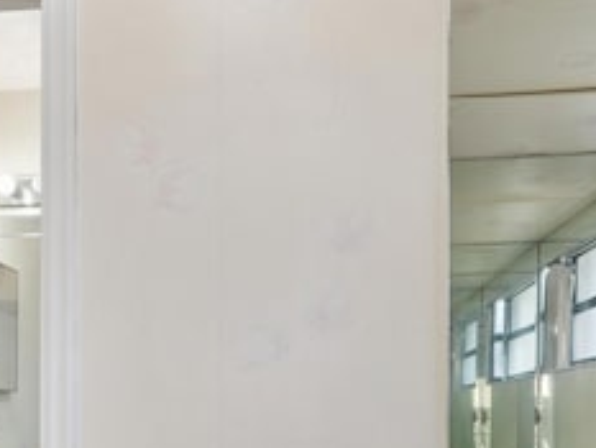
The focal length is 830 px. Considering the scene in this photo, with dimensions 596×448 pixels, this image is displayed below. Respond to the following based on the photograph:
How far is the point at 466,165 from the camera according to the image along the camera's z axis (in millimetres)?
1683

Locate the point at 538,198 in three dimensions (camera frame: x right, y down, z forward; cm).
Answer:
(46, -4, 170)

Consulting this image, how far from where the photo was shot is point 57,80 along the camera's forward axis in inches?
66.5

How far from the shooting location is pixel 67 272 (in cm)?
162

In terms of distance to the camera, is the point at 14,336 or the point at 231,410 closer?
the point at 231,410

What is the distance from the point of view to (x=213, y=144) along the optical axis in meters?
1.68

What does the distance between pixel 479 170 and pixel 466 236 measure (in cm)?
13

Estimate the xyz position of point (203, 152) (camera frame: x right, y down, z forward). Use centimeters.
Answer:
(-19, -14, 167)

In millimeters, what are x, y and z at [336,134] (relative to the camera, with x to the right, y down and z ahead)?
(68, -167, 1679)

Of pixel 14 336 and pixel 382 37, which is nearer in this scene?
pixel 382 37

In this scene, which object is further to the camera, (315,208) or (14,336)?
(14,336)

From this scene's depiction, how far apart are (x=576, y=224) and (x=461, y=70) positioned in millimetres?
373

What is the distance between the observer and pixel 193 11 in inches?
67.3

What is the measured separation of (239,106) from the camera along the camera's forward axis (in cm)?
169

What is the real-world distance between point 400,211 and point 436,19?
1.23 ft

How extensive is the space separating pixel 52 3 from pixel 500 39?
882 millimetres

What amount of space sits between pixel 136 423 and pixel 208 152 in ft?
1.82

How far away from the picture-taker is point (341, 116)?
1.68 meters

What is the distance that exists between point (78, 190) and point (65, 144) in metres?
0.10

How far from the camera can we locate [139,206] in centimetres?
166

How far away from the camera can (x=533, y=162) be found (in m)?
1.71
